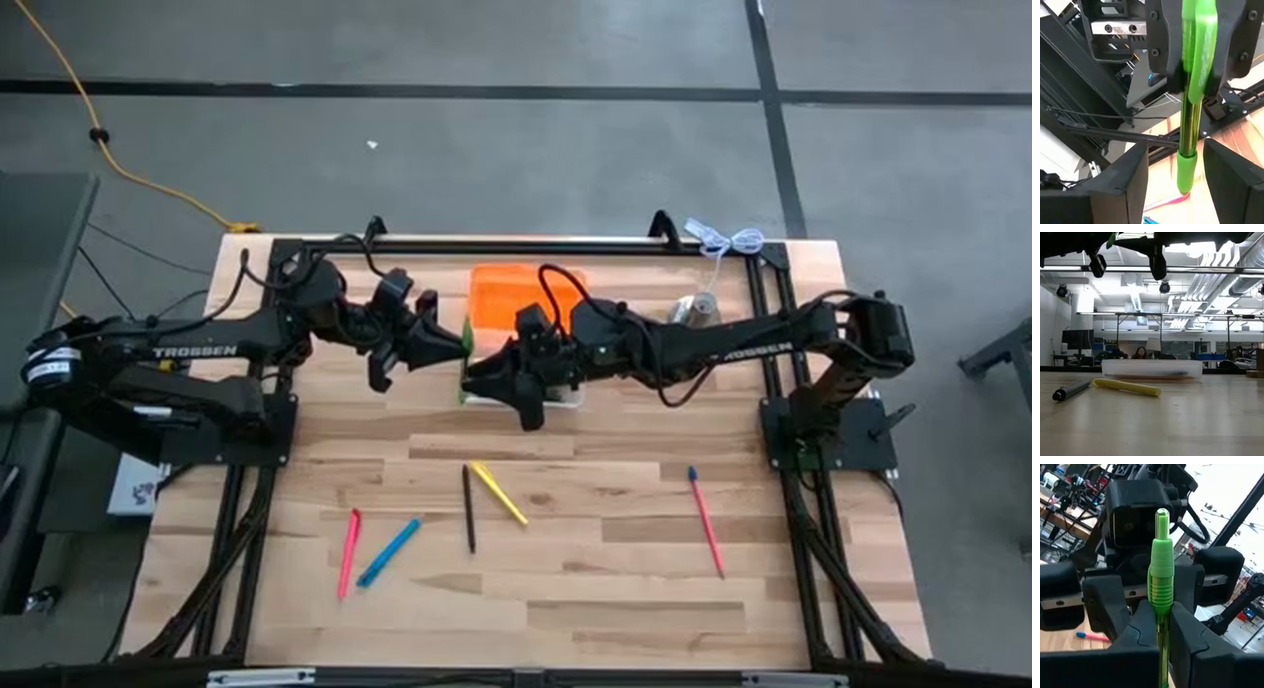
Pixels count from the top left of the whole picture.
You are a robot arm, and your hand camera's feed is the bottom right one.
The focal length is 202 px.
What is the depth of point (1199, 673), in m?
0.062
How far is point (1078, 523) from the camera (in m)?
1.627
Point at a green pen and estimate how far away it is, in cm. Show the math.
Pixel: (1161, 570)
Edge pixels: (1147, 597), (1173, 597)
Apparent size = 1173 - 1147 = 26 px
Actual size: about 1.2 cm
Depth = focal length * actual size / apparent size = 202 * 1.2 / 26 = 9.3 cm
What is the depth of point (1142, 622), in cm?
8.0
